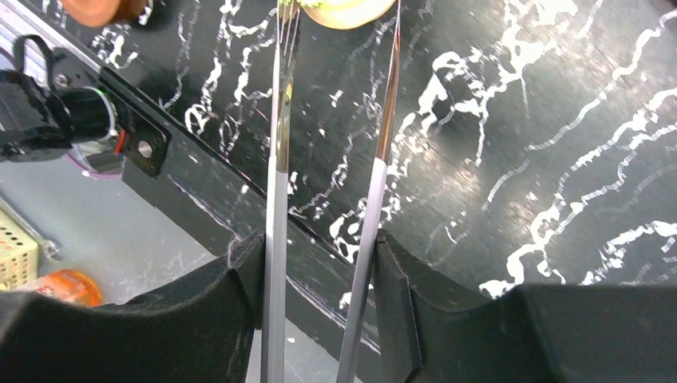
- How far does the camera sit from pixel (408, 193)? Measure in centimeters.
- 31.4 centimeters
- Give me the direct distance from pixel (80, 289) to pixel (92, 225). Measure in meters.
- 0.122 meters
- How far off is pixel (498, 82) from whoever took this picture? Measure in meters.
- 0.258 meters
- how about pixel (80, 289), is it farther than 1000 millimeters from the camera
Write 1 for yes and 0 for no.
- 0
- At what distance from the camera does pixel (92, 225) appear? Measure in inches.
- 21.1 inches
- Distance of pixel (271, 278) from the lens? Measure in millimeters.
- 126 millimeters
